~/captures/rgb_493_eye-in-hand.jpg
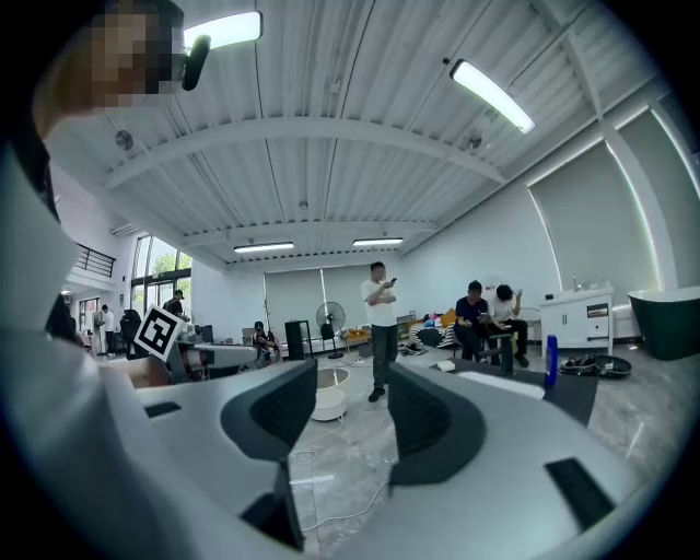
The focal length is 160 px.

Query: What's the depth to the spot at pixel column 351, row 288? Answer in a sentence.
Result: Along the camera's viewing axis, the spot at pixel column 351, row 288 is 5.25 m out.
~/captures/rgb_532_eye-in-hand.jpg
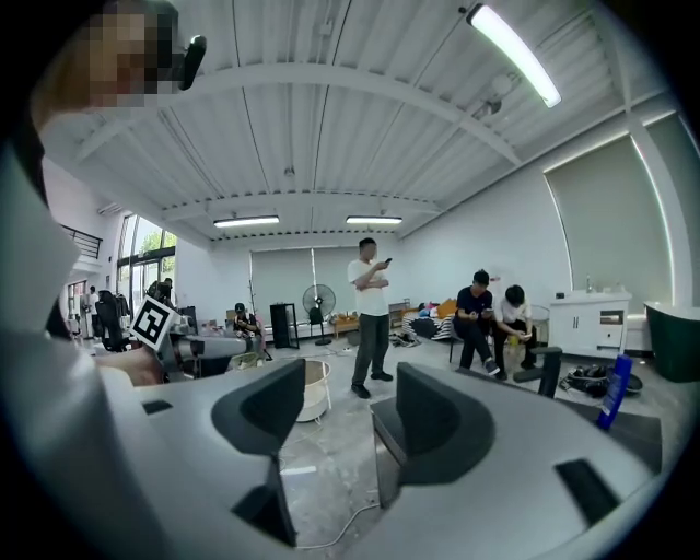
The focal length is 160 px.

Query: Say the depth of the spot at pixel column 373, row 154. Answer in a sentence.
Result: The depth of the spot at pixel column 373, row 154 is 1.91 m.
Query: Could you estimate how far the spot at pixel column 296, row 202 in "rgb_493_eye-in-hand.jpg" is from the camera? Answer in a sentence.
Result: The spot at pixel column 296, row 202 in "rgb_493_eye-in-hand.jpg" is at a depth of 2.49 m.
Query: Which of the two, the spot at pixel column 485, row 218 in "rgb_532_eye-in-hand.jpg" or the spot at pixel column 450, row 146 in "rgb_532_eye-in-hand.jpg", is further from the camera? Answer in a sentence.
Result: Of the spot at pixel column 485, row 218 in "rgb_532_eye-in-hand.jpg" and the spot at pixel column 450, row 146 in "rgb_532_eye-in-hand.jpg", the one farther from the camera is the spot at pixel column 485, row 218 in "rgb_532_eye-in-hand.jpg".
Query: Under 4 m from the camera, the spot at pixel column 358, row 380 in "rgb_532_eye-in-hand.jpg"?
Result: Yes.
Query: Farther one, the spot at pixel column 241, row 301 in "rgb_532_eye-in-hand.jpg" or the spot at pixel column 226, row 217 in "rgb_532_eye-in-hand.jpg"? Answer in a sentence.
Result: Seen from the camera, of the spot at pixel column 241, row 301 in "rgb_532_eye-in-hand.jpg" and the spot at pixel column 226, row 217 in "rgb_532_eye-in-hand.jpg" the further one is the spot at pixel column 241, row 301 in "rgb_532_eye-in-hand.jpg".
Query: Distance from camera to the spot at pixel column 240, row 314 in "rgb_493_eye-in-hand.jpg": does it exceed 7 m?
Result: No.
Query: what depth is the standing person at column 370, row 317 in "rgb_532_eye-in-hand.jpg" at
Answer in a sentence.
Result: Looking through the camera, the standing person at column 370, row 317 in "rgb_532_eye-in-hand.jpg" is about 1.77 m away.
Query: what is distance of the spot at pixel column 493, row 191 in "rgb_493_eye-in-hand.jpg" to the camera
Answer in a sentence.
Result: Measured from the camera, the spot at pixel column 493, row 191 in "rgb_493_eye-in-hand.jpg" is 2.24 m away.
